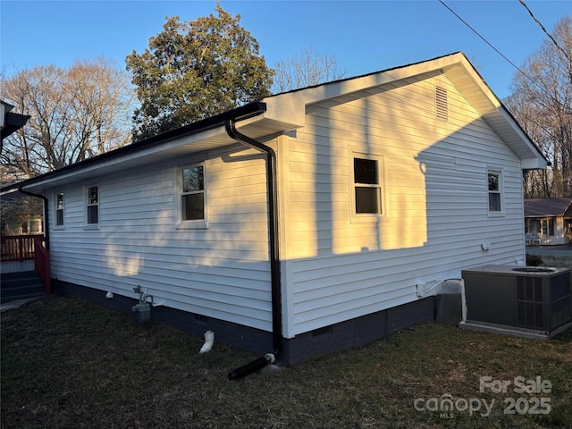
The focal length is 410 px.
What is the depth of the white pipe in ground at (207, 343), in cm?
587.5
